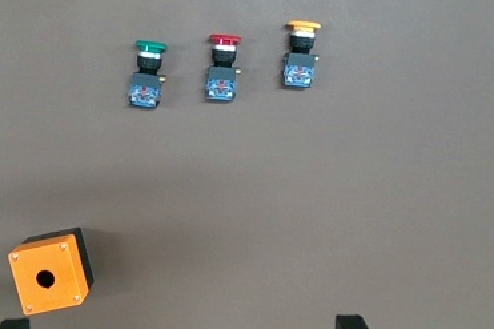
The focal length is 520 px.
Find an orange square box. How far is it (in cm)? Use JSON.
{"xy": [49, 265], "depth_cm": 59.6}
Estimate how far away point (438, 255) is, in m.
0.661
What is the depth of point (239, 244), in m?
0.658
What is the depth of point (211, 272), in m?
0.662
